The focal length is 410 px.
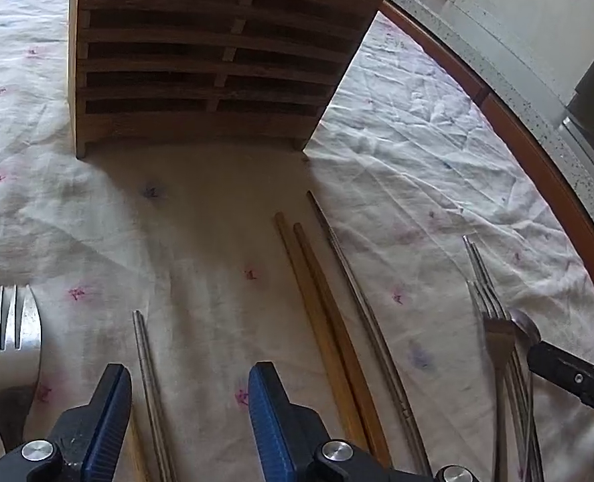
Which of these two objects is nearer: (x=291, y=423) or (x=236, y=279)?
(x=291, y=423)

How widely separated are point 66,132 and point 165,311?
0.12 m

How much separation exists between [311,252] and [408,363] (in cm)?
7.4

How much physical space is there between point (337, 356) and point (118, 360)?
0.306 feet

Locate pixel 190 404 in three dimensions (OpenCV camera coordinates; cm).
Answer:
(-3.7, 5.9, 13.8)

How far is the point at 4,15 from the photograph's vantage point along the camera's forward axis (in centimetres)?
24.2

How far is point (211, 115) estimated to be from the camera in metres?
0.21

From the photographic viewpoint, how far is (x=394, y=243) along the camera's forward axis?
0.24 metres

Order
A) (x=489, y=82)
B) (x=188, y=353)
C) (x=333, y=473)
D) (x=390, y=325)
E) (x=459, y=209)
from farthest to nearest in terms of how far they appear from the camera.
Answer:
(x=489, y=82) > (x=459, y=209) > (x=390, y=325) > (x=188, y=353) > (x=333, y=473)

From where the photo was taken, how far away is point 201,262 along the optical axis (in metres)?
0.18

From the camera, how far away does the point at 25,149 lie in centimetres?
17.2

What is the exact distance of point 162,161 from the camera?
20.3 cm

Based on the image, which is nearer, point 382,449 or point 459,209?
point 382,449

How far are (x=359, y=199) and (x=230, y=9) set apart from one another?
136 mm

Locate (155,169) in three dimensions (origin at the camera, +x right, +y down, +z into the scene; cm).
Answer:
(-7.0, -3.7, 19.8)

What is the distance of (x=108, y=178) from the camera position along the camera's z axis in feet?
0.60

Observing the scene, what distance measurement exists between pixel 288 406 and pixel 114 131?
0.16 metres

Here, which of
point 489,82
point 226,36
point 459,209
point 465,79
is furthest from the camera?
point 465,79

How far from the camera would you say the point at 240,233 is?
0.20 m

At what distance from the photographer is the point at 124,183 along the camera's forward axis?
185mm

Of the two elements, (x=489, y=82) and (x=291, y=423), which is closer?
(x=291, y=423)

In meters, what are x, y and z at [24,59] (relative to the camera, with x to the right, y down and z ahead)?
(-0.173, -0.129, 0.214)
